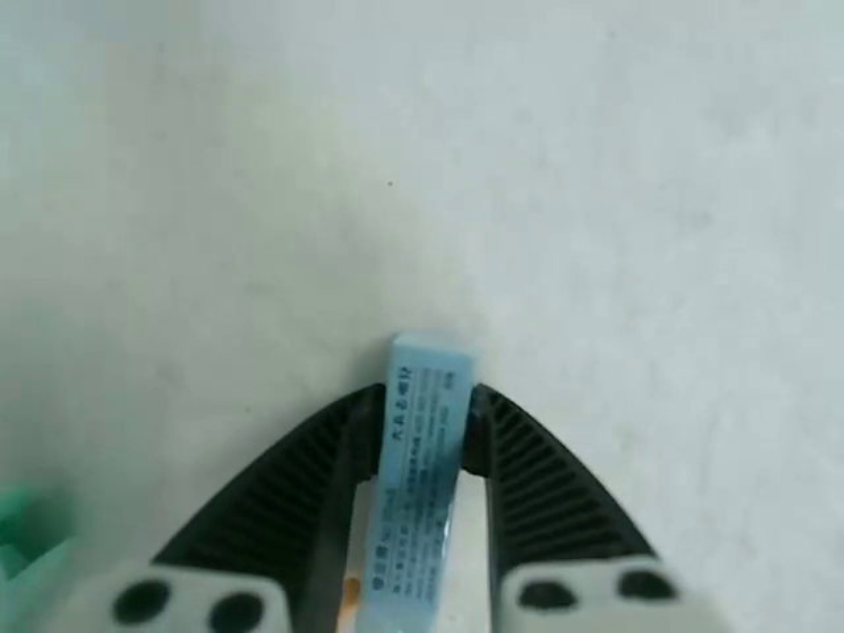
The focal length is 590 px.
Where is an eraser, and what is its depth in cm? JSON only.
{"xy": [416, 476], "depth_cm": 12.5}
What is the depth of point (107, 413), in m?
0.150
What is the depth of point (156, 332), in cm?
14.7
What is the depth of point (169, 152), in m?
0.139
